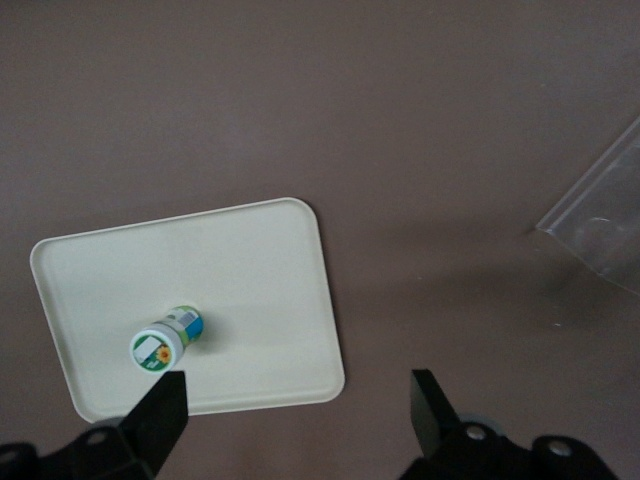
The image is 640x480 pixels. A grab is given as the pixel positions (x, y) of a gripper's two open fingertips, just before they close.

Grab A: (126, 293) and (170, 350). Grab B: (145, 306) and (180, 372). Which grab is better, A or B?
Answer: B

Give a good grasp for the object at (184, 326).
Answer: [[149, 313], [178, 363]]

